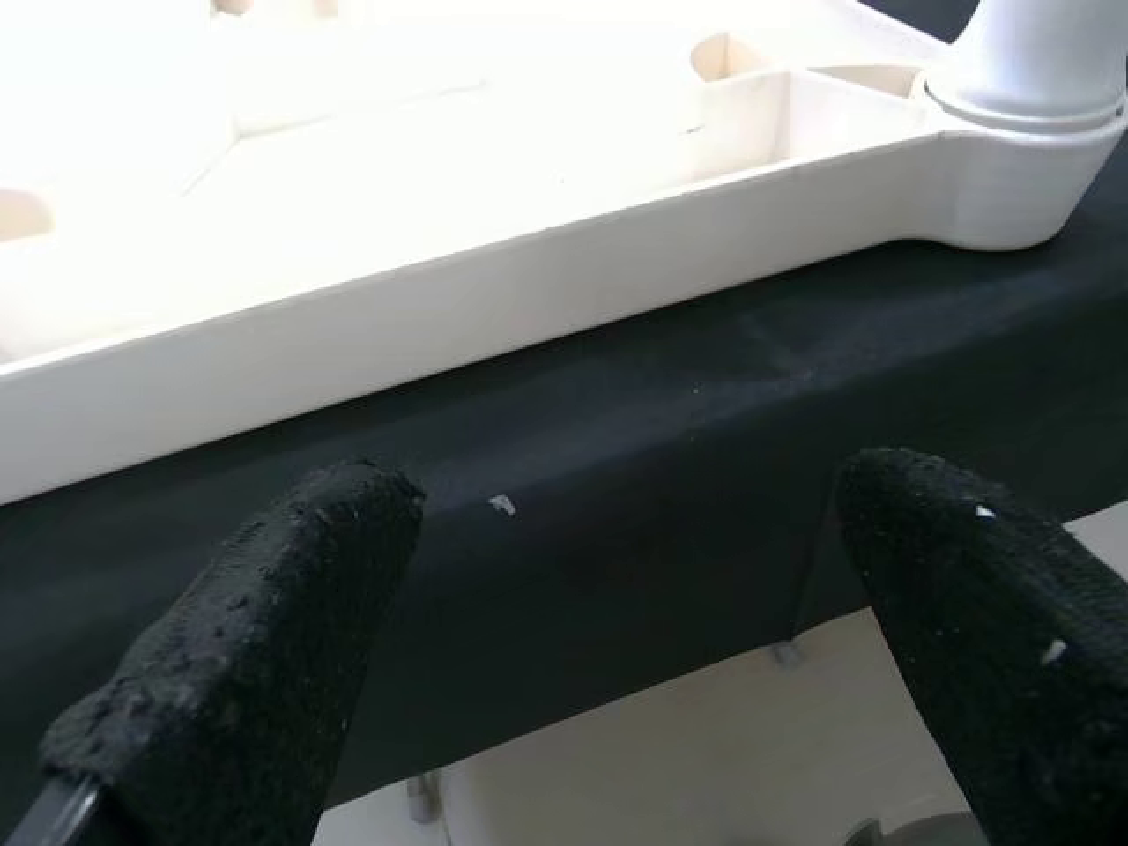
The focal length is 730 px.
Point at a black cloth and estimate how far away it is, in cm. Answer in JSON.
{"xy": [663, 448], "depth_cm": 17.5}
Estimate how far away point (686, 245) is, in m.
0.189
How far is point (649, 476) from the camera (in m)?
0.175
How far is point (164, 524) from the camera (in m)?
0.166
